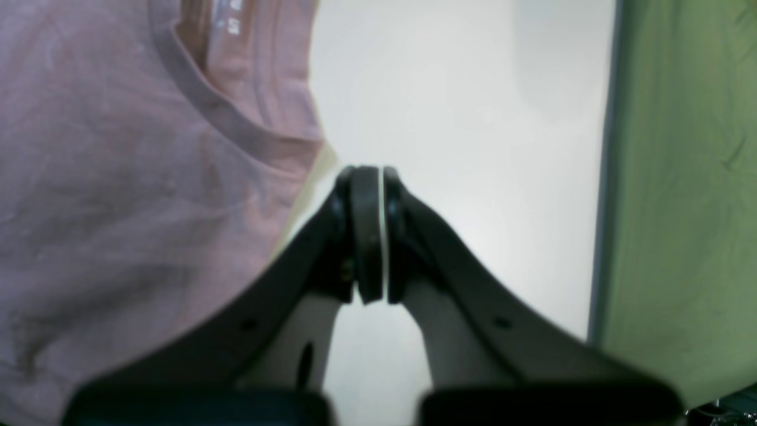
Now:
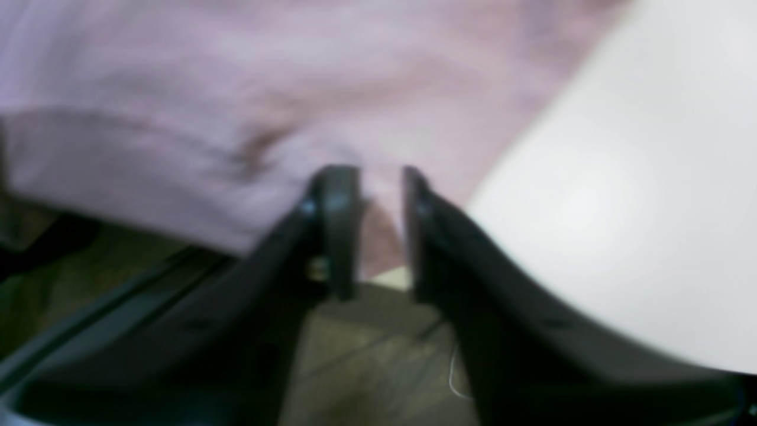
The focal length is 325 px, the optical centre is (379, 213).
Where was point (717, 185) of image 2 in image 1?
hidden
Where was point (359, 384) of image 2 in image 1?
out of view
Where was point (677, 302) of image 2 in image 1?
[412, 383]
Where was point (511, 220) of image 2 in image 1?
hidden
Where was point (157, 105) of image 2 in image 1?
out of view
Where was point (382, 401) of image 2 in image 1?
out of view
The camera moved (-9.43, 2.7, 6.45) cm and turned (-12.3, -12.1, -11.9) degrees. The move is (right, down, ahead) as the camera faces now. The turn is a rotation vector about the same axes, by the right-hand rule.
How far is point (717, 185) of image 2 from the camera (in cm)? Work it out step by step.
Match in image 1: hidden, so can't triangulate
Depth ≈ 14.1 cm
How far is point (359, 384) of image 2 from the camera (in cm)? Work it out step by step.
Match in image 1: out of view, so can't triangulate
Depth ≈ 103.0 cm
